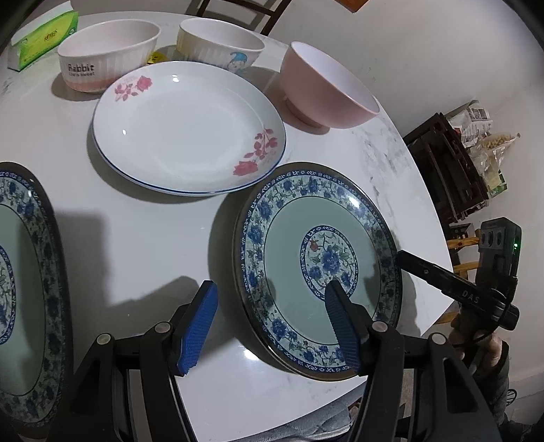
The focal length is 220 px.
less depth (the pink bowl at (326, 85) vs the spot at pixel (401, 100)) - the pink bowl at (326, 85)
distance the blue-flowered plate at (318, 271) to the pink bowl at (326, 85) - 184 mm
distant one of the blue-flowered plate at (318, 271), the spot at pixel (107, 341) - the blue-flowered plate at (318, 271)
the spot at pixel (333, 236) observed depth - 201 mm
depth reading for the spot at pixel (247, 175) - 162 mm
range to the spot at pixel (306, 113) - 242 mm
